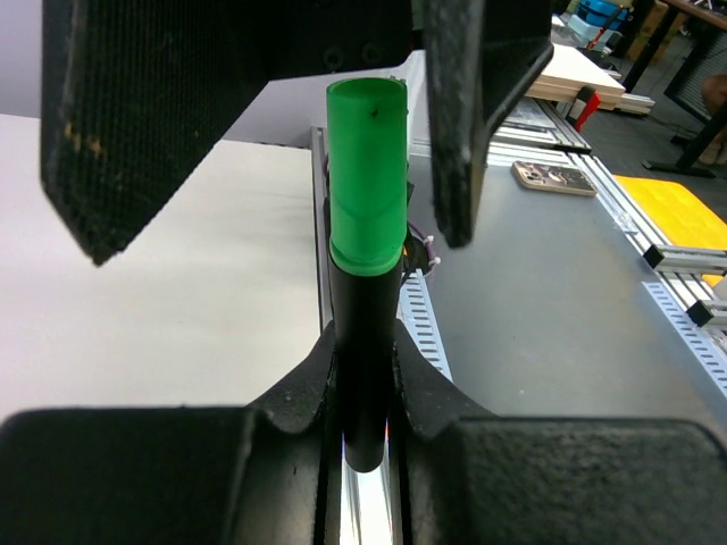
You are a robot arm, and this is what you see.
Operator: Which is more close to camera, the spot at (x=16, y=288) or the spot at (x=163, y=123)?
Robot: the spot at (x=163, y=123)
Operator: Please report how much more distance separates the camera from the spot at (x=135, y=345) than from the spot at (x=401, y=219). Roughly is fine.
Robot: 320 mm
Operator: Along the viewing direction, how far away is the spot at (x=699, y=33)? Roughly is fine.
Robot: 3650 mm
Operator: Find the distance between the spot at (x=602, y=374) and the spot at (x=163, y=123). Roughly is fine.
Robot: 543 mm
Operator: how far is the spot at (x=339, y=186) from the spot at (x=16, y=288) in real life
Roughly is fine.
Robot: 480 mm
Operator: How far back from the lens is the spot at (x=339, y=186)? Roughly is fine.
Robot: 83 mm
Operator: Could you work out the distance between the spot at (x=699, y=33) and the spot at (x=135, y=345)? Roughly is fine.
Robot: 4839 mm
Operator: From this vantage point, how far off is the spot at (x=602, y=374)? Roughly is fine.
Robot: 503 mm
